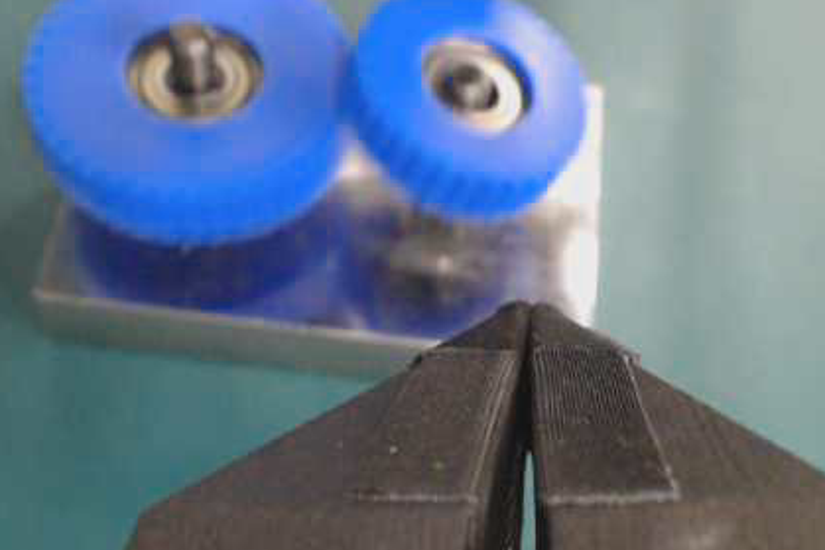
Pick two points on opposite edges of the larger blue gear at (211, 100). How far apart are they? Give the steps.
Actual size ≈ 7.6 cm
Edge pixels: (21, 82), (339, 113)
Apparent size = √((339 - 21)² + (113 - 82)²) = 320 px
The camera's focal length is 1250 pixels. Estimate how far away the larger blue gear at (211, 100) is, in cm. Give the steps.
Distance = focal length × actual size / apparent size = 1250 × 7.6 / 320 = 29.7 cm
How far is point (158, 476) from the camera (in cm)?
32.5
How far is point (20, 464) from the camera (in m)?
0.32
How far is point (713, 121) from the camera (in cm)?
41.9
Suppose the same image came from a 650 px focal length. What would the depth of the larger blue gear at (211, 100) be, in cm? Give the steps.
Distance = focal length × actual size / apparent size = 650 × 7.6 / 320 = 15.4 cm
